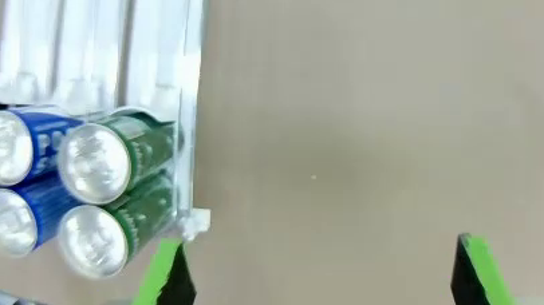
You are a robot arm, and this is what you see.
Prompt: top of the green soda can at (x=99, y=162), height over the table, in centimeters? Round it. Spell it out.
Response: fourteen centimetres

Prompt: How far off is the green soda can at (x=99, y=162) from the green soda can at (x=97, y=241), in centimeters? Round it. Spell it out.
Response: five centimetres

